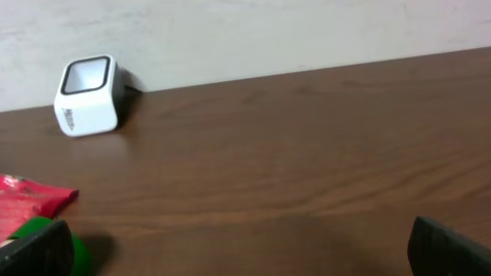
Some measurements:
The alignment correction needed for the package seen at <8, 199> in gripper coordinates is 0.237 m left and 0.137 m down.
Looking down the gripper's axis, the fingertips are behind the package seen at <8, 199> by 0.205 m.
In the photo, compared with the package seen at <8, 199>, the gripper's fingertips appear lower.
